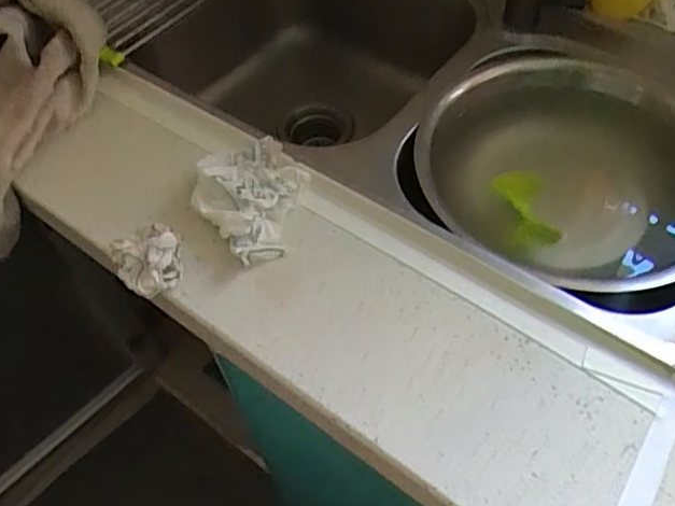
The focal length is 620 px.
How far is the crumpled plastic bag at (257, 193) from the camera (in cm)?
55.8
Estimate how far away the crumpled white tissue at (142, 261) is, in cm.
52.1
